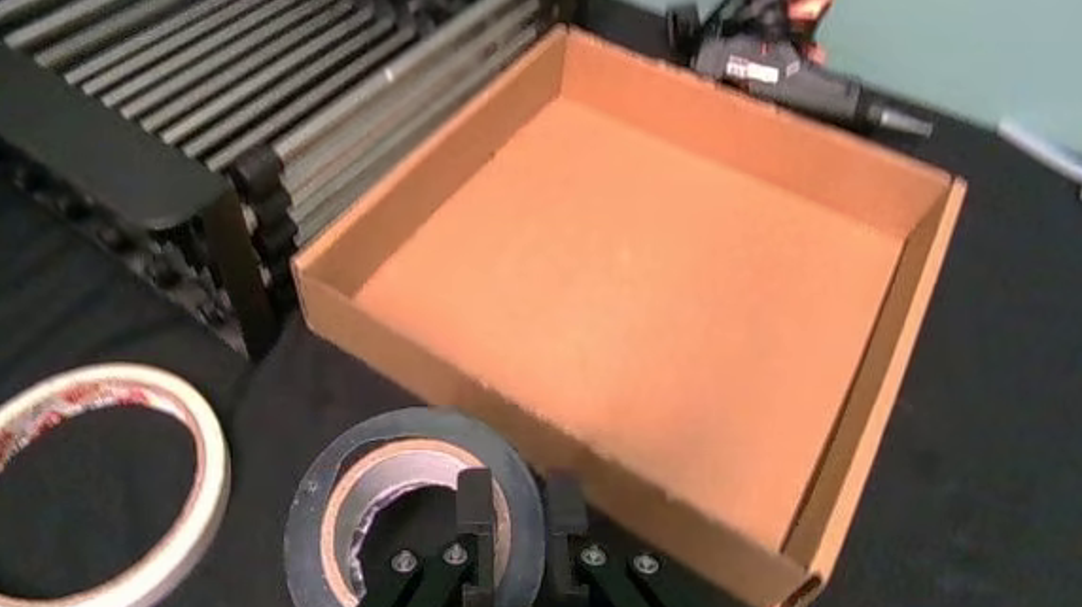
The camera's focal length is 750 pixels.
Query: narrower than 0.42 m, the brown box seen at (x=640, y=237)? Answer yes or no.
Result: Yes
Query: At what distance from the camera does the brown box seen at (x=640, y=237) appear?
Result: About 0.339 m
